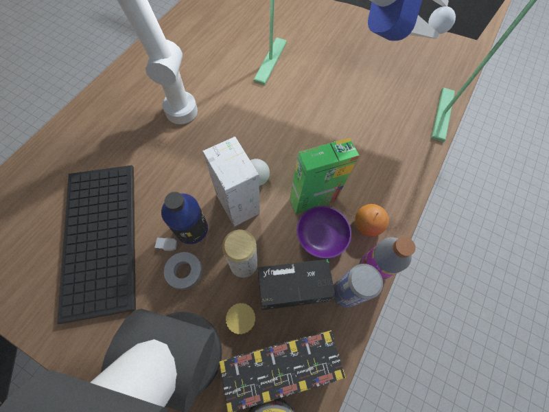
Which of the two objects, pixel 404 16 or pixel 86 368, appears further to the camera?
pixel 86 368

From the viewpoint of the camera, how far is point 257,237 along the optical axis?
2.090ft

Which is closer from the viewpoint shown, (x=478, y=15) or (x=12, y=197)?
(x=478, y=15)

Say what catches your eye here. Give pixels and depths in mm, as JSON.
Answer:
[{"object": "cap", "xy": [240, 318], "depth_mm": 556}, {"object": "box", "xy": [295, 284], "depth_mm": 531}, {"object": "can", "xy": [357, 285], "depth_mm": 473}]

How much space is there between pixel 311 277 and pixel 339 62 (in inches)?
23.28

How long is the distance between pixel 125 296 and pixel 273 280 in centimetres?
27.0

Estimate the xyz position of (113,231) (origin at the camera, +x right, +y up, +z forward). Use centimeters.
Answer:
(-31.3, -4.9, 61.5)

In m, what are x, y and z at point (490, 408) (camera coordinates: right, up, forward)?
(0.840, -0.789, 1.232)

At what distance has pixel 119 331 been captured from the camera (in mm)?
408

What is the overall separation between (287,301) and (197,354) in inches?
6.75

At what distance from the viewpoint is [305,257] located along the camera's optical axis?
62.4cm

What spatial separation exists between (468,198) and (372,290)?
140.2 cm

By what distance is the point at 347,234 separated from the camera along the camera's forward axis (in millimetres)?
625

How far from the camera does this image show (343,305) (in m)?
0.57

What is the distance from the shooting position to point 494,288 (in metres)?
1.42

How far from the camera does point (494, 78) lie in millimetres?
1919

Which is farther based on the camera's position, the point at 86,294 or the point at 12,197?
the point at 12,197

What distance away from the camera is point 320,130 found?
746 mm
